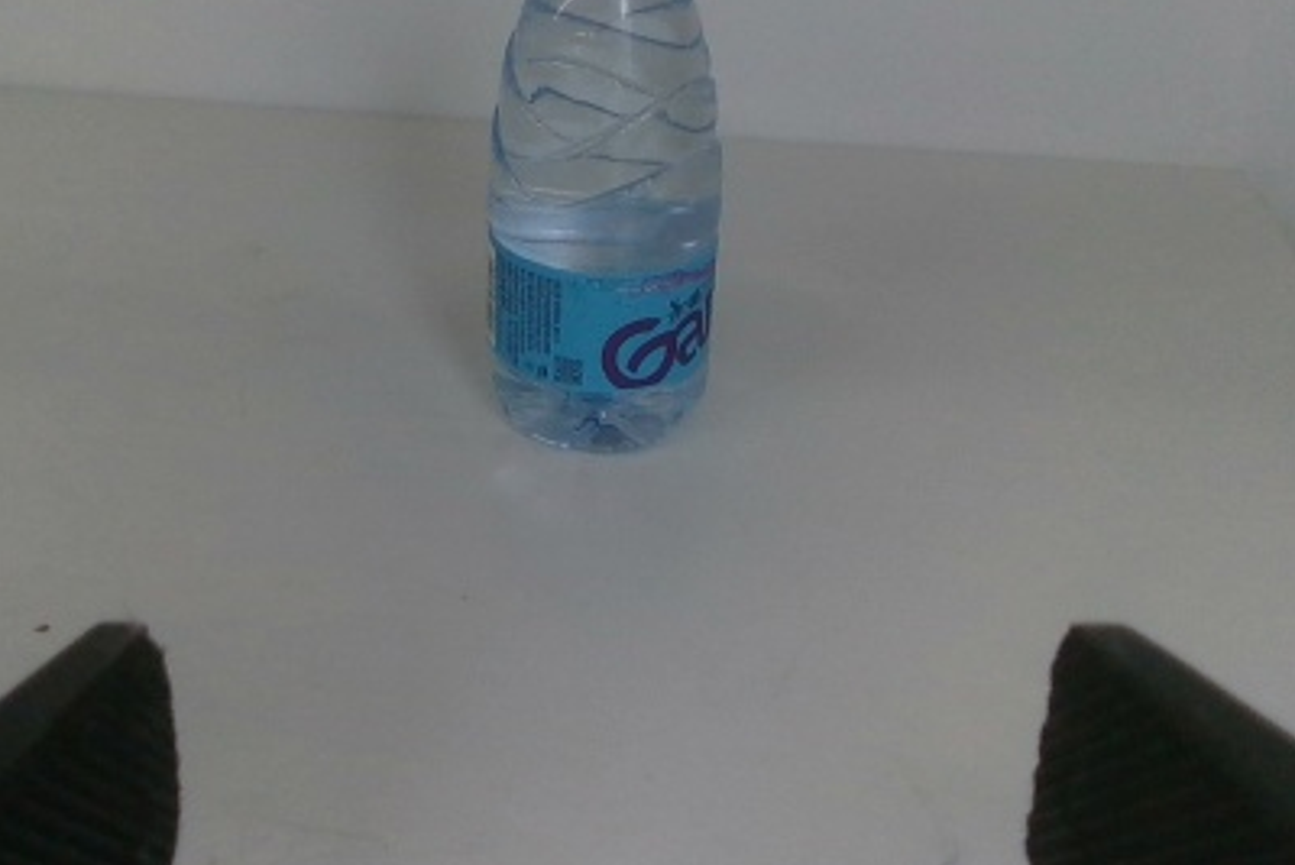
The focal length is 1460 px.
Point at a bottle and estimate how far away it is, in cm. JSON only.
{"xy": [607, 189], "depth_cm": 38.2}
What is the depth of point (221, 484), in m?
0.411
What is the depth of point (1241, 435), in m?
0.444
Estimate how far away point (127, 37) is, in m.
0.653
